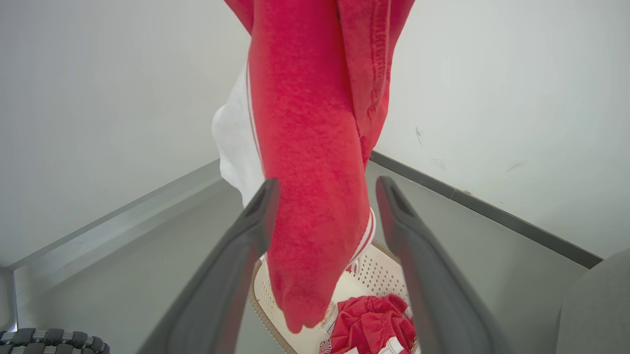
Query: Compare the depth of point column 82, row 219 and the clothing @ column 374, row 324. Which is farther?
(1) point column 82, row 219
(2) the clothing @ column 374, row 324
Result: (1)
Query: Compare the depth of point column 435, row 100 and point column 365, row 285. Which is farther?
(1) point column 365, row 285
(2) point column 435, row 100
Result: (2)
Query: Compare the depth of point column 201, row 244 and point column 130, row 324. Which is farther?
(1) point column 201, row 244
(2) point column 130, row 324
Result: (1)
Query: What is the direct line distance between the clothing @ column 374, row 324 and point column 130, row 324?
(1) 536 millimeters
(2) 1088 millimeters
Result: (1)
